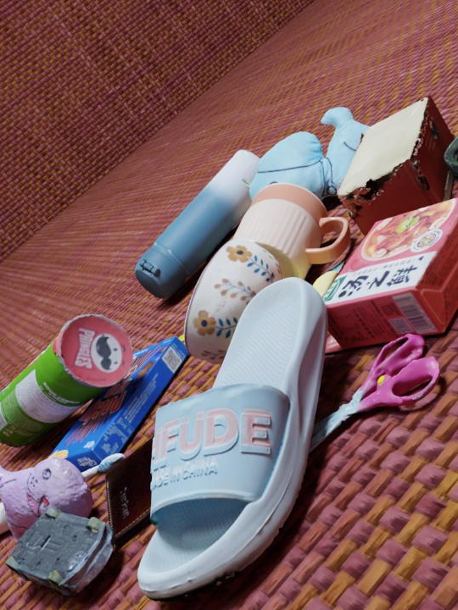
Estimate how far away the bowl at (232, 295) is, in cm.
67.3
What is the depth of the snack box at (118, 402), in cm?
76.4
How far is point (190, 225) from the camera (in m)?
0.966
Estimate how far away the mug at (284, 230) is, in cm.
76.5
